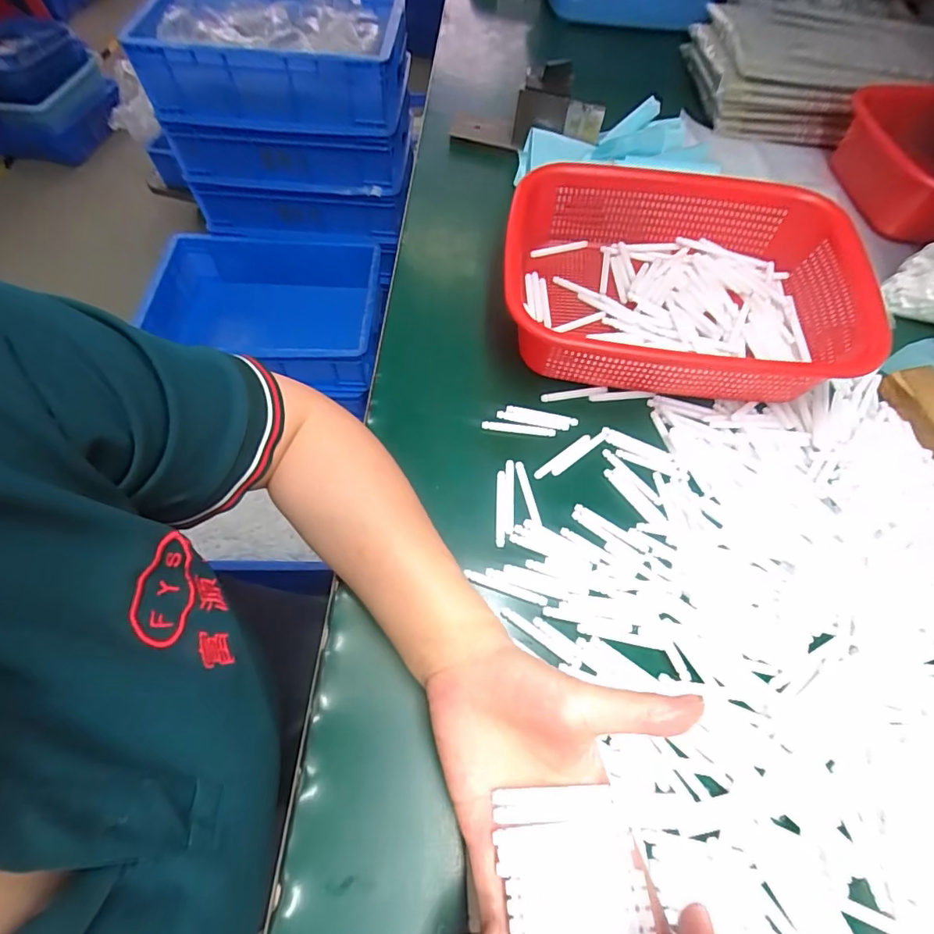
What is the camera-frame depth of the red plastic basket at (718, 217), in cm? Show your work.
Edge pixels: (502, 267), (884, 301)
Actual size across the line of sight ~ 32.9 cm
Size in the image = sqrt((884 - 502)**2 + (301 - 267)**2) = 384 px
Focal length ~ 480 px
Depth = focal length * actual size / size in the image = 480 * 32.9 / 384 = 41.1 cm
